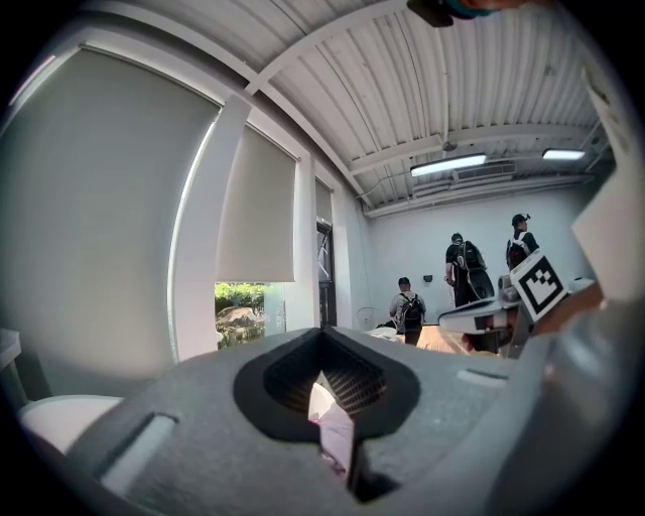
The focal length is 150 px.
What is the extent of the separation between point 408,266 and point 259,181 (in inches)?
122.01

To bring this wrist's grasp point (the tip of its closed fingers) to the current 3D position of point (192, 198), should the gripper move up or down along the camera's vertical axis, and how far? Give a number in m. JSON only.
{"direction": "up", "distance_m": 0.356}

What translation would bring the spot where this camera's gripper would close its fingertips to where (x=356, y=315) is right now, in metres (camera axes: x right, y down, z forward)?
(0.502, 0.835, 1.996)

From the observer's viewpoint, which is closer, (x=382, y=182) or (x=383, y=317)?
(x=382, y=182)

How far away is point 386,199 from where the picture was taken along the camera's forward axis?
3.251m

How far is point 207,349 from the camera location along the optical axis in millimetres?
590

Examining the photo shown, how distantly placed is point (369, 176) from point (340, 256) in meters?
1.588

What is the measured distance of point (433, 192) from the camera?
8.038 feet

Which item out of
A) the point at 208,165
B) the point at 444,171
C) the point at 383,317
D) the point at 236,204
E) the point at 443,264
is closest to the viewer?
the point at 208,165

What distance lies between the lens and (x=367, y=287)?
2678 millimetres

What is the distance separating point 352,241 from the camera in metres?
2.328

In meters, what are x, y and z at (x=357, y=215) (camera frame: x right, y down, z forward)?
(0.672, -0.756, 2.755)

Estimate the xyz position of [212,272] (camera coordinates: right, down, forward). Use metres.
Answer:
(-0.573, 0.091, 0.695)

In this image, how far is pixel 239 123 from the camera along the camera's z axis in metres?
0.866

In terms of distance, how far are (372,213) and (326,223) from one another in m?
1.475

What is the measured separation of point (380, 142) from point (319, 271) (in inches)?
81.27

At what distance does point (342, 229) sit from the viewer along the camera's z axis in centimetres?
222.4

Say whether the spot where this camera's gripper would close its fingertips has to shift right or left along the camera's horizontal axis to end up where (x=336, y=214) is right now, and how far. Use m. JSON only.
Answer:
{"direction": "right", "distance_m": 0.221}

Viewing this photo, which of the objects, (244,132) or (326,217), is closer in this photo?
(244,132)

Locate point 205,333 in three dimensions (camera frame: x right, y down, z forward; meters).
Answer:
(-0.582, 0.390, 0.603)

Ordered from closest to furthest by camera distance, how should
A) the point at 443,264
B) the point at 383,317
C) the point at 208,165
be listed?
the point at 208,165 < the point at 443,264 < the point at 383,317

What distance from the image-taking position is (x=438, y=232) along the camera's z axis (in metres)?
2.696

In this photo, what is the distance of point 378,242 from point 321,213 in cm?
184.5

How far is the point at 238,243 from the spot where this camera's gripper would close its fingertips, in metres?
1.076

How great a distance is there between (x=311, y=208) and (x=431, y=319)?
312.5cm

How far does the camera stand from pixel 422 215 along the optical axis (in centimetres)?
290.4

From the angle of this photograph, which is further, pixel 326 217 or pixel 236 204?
pixel 326 217
